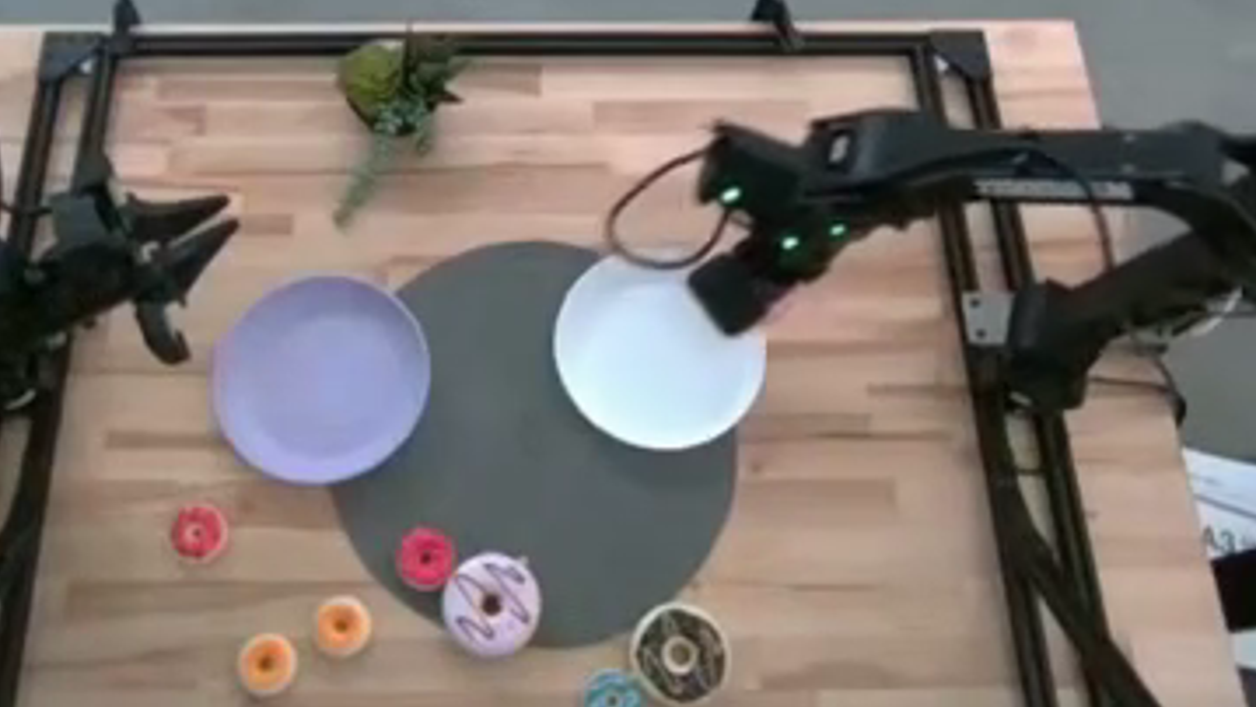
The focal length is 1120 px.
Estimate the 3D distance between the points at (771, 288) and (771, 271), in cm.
1.5
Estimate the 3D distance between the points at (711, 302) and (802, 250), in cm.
8.4
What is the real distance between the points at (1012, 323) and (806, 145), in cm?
26.9
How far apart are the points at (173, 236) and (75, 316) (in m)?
0.10
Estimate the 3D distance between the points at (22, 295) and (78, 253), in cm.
5.8
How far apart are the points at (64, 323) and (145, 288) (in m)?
0.07
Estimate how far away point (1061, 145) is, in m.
0.71
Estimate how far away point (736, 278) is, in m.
0.91
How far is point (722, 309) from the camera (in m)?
0.90
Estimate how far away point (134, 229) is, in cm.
89.8
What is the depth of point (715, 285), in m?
0.90
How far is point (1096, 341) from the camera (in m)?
0.87
